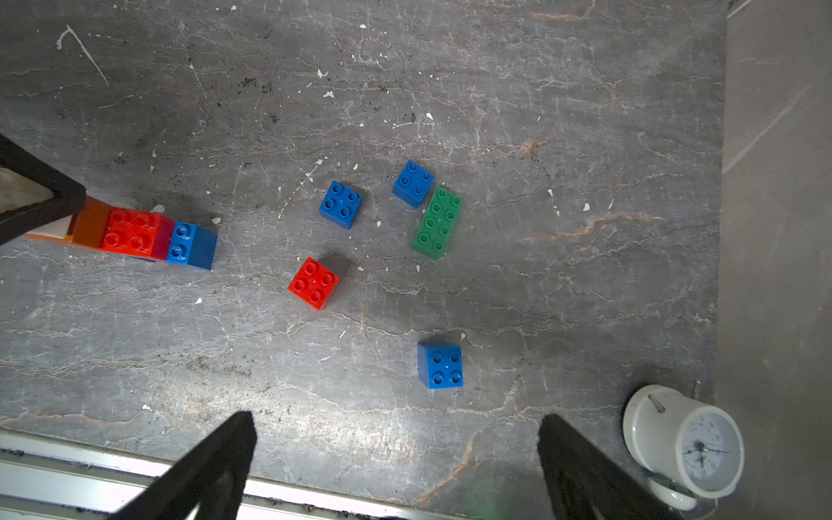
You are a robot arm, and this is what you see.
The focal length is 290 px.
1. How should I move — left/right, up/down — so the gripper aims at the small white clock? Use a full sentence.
The gripper is lined up with the small white clock once it moves 25.8cm right and 17.2cm down.
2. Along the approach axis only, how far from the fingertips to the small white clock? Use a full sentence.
The along-axis distance from the fingertips to the small white clock works out to 10.7cm.
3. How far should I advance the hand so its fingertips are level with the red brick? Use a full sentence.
Depth-wise, along the approach, the red brick lies in front of the fingers by 15.1cm.
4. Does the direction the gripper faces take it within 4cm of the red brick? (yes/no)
No
